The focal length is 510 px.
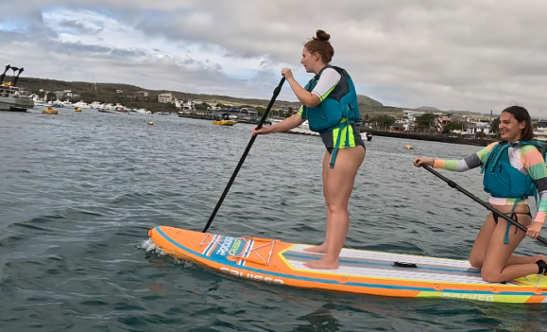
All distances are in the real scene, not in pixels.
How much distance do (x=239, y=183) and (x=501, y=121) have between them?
40.3 ft

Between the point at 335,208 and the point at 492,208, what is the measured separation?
206cm

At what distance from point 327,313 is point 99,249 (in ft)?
12.0

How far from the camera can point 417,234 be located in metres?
11.4

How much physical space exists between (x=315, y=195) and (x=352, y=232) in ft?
20.1

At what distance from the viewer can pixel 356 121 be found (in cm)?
673

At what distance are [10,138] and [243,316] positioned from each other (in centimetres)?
2723

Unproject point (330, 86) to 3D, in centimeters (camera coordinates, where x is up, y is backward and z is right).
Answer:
(102, -651, 73)

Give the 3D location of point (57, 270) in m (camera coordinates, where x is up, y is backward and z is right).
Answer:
(-1.32, -6.53, -2.74)

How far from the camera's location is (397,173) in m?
31.7

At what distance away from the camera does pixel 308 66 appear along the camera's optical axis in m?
6.77

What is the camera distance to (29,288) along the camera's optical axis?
19.2 feet

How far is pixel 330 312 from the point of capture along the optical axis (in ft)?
19.8

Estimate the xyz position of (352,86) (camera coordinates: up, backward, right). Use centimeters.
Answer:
(107, -682, 107)

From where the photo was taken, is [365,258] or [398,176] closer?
[365,258]

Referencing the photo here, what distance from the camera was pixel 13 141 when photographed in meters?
26.7

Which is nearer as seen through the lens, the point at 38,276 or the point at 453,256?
the point at 38,276

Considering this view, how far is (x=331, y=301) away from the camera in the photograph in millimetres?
6454

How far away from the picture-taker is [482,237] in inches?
300

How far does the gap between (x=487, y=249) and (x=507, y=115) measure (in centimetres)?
206

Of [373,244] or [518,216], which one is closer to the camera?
[518,216]

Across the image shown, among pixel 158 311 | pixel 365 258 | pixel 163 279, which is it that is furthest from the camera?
pixel 365 258

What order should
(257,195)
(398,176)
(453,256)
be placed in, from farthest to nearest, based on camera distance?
(398,176)
(257,195)
(453,256)
